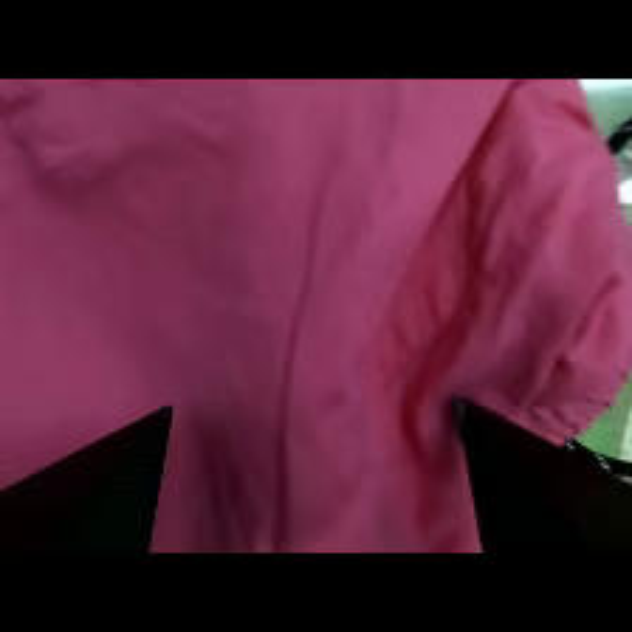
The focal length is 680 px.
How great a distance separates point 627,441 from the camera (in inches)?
8.64

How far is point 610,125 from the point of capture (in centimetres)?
21.3
